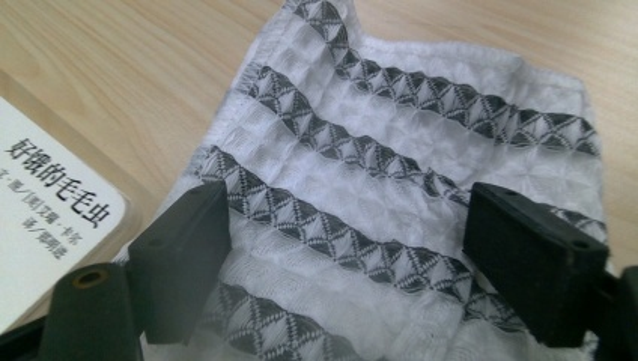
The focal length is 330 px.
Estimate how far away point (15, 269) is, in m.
0.097
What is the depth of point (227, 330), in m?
0.079
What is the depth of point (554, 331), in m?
0.064
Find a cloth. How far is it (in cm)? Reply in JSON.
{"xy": [364, 124], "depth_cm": 11.9}
